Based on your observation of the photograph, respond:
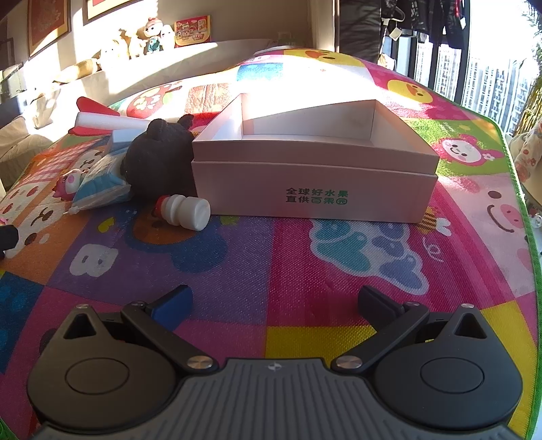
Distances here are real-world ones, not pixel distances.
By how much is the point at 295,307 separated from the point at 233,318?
0.038 metres

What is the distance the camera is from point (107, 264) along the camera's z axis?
176 mm

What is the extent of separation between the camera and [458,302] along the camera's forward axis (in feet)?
0.461

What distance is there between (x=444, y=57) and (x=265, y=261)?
3559mm

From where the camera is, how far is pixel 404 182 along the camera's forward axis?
7.08 inches

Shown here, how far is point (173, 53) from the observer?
4.024 ft

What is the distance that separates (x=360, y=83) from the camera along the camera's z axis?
455mm

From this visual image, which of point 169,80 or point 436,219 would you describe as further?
point 169,80

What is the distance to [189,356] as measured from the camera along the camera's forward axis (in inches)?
2.29

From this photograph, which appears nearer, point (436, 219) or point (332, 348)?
point (332, 348)

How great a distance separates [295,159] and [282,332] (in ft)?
0.391

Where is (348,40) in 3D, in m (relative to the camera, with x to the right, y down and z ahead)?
(0.404, -1.028, 1.055)

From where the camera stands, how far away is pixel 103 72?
1.226 meters

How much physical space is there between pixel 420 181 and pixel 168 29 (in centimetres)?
186.2

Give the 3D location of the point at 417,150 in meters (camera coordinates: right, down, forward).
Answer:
(0.134, -0.073, 0.201)

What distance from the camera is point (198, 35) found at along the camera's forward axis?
4.136 feet

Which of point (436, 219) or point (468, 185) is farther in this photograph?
point (468, 185)

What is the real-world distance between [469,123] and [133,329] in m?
0.592

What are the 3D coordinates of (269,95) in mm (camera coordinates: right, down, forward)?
(-7, -191, 329)

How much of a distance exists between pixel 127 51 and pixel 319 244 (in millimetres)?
2007

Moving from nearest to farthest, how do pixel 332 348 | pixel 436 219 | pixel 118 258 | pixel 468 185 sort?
pixel 332 348, pixel 118 258, pixel 436 219, pixel 468 185

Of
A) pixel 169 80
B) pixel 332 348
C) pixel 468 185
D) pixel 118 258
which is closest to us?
pixel 332 348

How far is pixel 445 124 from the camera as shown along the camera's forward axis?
37.9 centimetres
